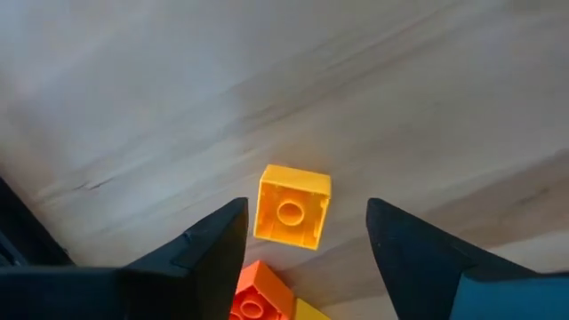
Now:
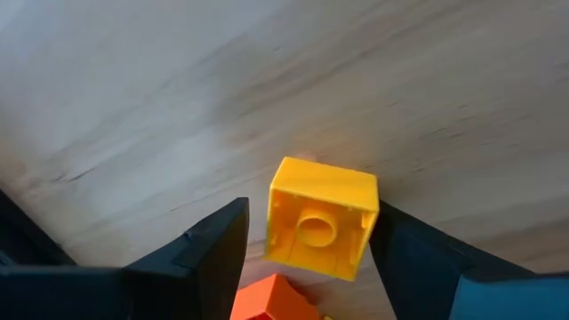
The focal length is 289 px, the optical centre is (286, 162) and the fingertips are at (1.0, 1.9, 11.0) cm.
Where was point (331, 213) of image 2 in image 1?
[300, 199]
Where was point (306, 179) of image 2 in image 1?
[283, 176]
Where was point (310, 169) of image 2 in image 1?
[286, 171]
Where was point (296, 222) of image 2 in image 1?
[277, 207]
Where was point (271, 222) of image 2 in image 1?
[259, 207]
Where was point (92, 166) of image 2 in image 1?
[113, 176]
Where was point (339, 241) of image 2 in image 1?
[306, 219]
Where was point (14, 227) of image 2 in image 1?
[30, 231]
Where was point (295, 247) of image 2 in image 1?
[276, 226]
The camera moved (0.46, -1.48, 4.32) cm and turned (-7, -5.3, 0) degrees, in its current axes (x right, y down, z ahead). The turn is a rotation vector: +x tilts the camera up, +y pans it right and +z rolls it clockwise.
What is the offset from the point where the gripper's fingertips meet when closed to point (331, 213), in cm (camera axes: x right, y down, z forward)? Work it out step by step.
Same point in image 1: (300, 199)
Lens distortion: small
Corrected for the turn = (300, 199) rotated by (7, 5.3, 0) degrees = (327, 164)
Disparity in y = 164 - 213 = -49 px
Pixels from centre = 164 - 162 = 2 px
Depth = (focal length * move down - pixels from centre * move ahead) / disparity = (289 * (-1.48) - 2 * 4.32) / (-49) = (-427.72 - 8.64) / (-49) = -436.36 / (-49) = 8.9 cm
Right of the camera = (x - centre x) * depth / focal length = (331 - 286) * 8.9 / 289 = 1.4 cm
Down from the camera = (y - centre y) * depth / focal length = (213 - 162) * 8.9 / 289 = 1.6 cm
Offset = (right, down, depth) - fingertips = (1.4, 1.6, 8.9) - (1.0, 1.9, 11.0) = (0.4, -0.3, -2.1) cm
Between the fingers? maybe
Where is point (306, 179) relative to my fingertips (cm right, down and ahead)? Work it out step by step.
Same point in image 1: (283, 176)
Lens distortion: small
Corrected for the turn = (283, 176) rotated by (7, 5.3, 0) degrees = (310, 141)
Disparity in y = 141 - 179 = -38 px
Pixels from centre = 141 - 162 = -21 px
Depth = (focal length * move down - pixels from centre * move ahead) / disparity = (289 * (-1.48) - (-21) * 4.32) / (-38) = (-427.72 - (-90.72)) / (-38) = -337 / (-38) = 8.9 cm
Right of the camera = (x - centre x) * depth / focal length = (306 - 286) * 8.9 / 289 = 0.6 cm
Down from the camera = (y - centre y) * depth / focal length = (179 - 162) * 8.9 / 289 = 0.5 cm
Offset = (right, down, depth) - fingertips = (0.6, 0.5, 8.9) - (1.0, 1.9, 11.0) = (-0.4, -1.4, -2.1) cm
Between the fingers? no
